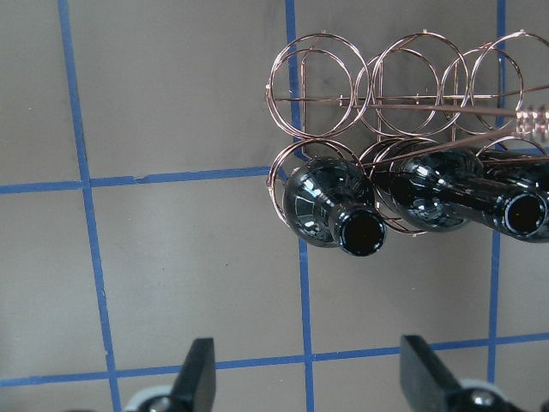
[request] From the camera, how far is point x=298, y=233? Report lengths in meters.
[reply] 0.309 m.
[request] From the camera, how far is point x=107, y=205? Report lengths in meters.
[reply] 0.457 m.
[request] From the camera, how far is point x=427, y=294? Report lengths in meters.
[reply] 0.493 m.
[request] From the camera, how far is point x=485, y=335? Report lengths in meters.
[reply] 0.506 m.
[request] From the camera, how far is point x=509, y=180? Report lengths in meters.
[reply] 0.313 m.
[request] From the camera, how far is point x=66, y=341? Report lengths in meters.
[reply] 0.483 m.
